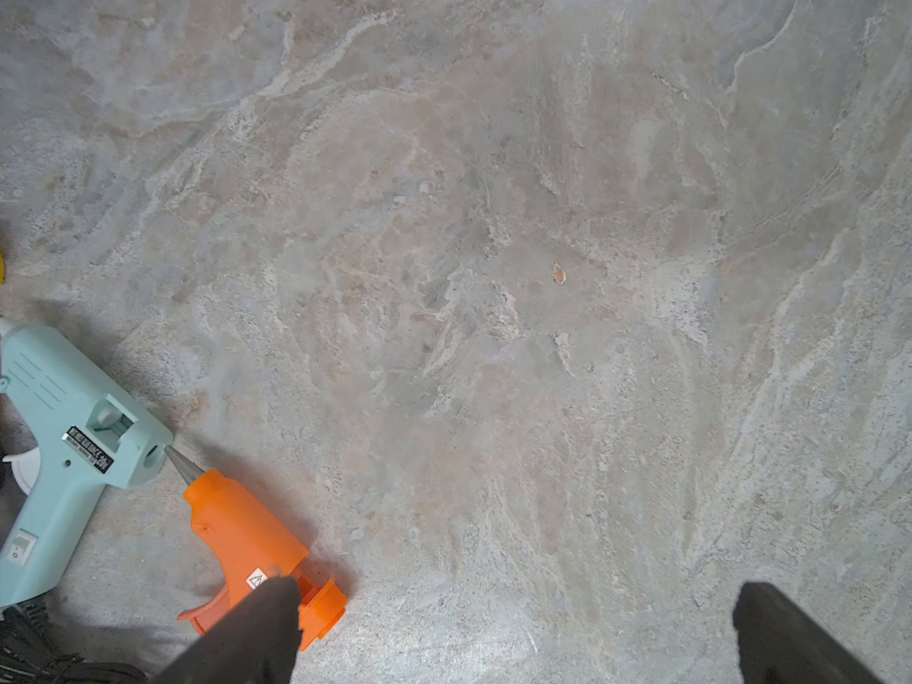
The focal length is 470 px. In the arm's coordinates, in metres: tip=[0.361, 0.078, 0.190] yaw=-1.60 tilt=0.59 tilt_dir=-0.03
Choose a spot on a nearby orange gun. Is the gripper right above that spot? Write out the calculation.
Nearby orange gun: at (241, 542)
Spot straight below the gripper: (518, 465)
Error right in the picture ≈ -0.147 m
Error up in the picture ≈ -0.034 m
Picture right, in the arm's axes = (cos(yaw), sin(yaw)) = (cos(-1.60), sin(-1.60)) = (-0.029, -1.000)
Picture up, in the arm's axes = (-sin(yaw), cos(yaw)) = (1.000, -0.029)
Move = error right * picture right + error up * picture up = -0.147 * (-0.029, -1.000) + (-0.034) * (1.000, -0.029) = (-0.030, 0.148) m
Goal = tip + move = (0.361, 0.078) + (-0.030, 0.148) = (0.331, 0.226) m
Distance to move = sqrt((-0.030)^2 + 0.148^2) = 0.151 m
Lined up (within 0.02 m)? 0.151 >= 0.02, so no
